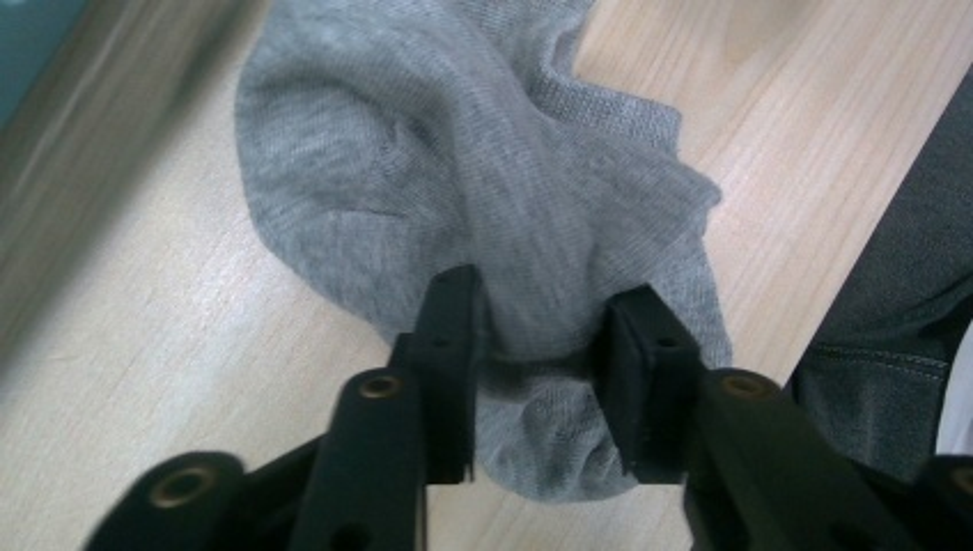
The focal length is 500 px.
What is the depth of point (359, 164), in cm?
9.9
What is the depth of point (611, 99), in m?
0.105
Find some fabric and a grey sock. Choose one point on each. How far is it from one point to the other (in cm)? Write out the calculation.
Fabric: pixel (873, 368), depth ~ 26.3 cm
Grey sock: pixel (437, 157), depth ~ 10.0 cm
Offset in the image plane ~ 22.7 cm
Depth offset = 26.3 - 10.0 = 16.3 cm
Total distance = sqrt(offset in the image plane**2 + depth offset**2) = sqrt(22.7**2 + 16.3**2) = 27.9 cm
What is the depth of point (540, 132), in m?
0.098
